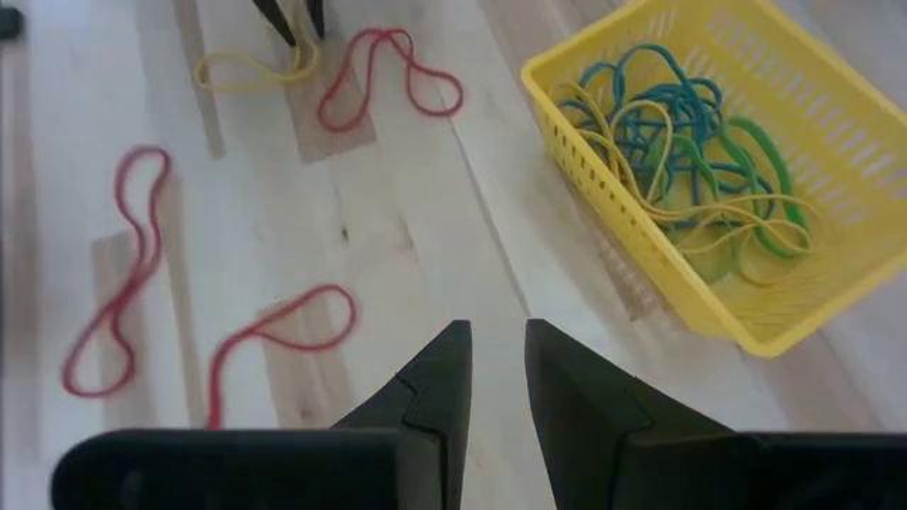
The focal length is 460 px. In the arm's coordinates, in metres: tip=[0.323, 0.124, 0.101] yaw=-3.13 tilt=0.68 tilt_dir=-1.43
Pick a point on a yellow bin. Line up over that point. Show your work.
Yellow bin: at (836, 126)
Going straight down, the gripper lands at: (503, 374)
Gap right in the picture ≈ 0.149 m
Gap up in the picture ≈ 0.103 m
Picture right, in the arm's axes = (cos(yaw), sin(yaw)) = (cos(-3.13), sin(-3.13)) = (-1.000, -0.012)
Picture up, in the arm's axes = (-sin(yaw), cos(yaw)) = (0.012, -1.000)
Move = gap right * picture right + gap up * picture up = 0.149 * (-1.000, -0.012) + 0.103 * (0.012, -1.000) = (-0.148, -0.105) m
Target = tip + move = (0.323, 0.124) + (-0.148, -0.105) = (0.175, 0.019) m
Length of the move = sqrt((-0.148)^2 + (-0.105)^2) = 0.181 m
Already lined up (within 0.02 m)? 0.181 >= 0.02, so no
